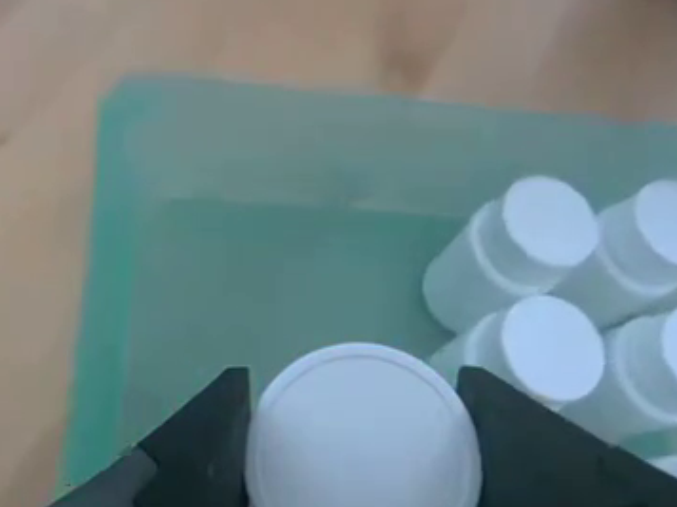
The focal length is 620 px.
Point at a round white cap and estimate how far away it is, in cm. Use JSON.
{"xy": [362, 450], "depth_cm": 9.3}
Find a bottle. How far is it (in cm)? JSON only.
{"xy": [525, 238], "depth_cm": 21.0}
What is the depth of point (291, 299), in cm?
26.5
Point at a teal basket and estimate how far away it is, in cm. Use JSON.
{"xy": [286, 198], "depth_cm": 27.7}
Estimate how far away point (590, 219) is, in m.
0.216
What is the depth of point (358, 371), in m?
0.098
